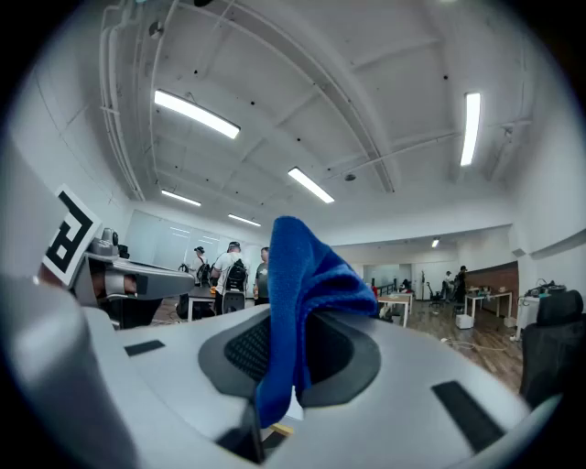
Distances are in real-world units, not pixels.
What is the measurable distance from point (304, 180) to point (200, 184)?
11.729 feet

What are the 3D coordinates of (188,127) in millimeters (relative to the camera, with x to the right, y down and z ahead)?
(-2273, -2291, 2046)

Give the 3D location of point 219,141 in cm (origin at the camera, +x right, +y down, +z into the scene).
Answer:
(-168.9, -209.5, 250.6)

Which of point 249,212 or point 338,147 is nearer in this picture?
point 338,147

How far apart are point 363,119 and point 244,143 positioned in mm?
2383

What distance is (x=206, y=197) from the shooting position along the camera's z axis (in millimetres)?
4628

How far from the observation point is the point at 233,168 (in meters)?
3.36

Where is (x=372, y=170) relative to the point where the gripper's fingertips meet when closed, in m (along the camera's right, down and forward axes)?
(1.794, -1.551, 2.685)

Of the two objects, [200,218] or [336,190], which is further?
[200,218]

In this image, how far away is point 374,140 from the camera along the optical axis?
188.0 centimetres

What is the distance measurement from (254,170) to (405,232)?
4097 mm

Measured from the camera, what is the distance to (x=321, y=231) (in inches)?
173.87

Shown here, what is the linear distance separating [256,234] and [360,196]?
4.50 m

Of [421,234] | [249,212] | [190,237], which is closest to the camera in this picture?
[421,234]

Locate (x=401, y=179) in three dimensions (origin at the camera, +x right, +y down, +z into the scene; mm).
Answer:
(2566, -1360, 2713)

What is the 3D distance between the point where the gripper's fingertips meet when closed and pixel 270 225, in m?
6.51

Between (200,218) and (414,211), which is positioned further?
(200,218)

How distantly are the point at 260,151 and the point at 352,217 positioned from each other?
295.0 cm

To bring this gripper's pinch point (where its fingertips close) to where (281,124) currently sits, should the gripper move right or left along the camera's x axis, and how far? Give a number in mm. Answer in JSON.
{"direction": "left", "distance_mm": 238}

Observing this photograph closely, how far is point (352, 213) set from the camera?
12.371ft

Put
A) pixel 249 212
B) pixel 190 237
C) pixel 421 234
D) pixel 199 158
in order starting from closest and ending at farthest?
pixel 421 234, pixel 199 158, pixel 190 237, pixel 249 212

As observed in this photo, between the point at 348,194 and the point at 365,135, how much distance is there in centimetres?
202.1

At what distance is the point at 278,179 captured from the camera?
373.4 cm

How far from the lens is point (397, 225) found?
2.85m

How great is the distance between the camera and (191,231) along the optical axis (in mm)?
4353

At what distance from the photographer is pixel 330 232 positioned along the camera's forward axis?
164.08 inches
